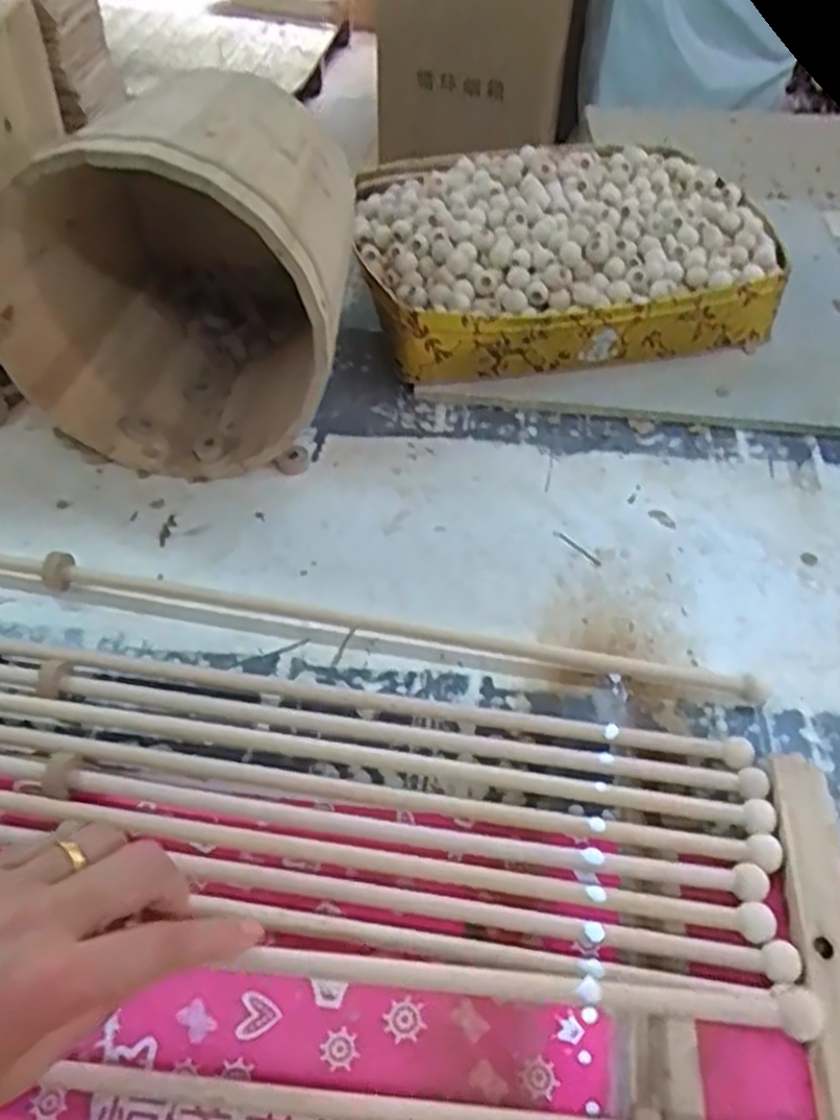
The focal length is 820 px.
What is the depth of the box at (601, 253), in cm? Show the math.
Edge pixels: (365, 283), (779, 240)
Real size ≈ 38.9 cm
Size in the image = √((779 − 365)² + (283 − 240)²) = 416 px
Depth = focal length × real size ÷ size in the image = 820 × 38.9 ÷ 416 = 76.7 cm
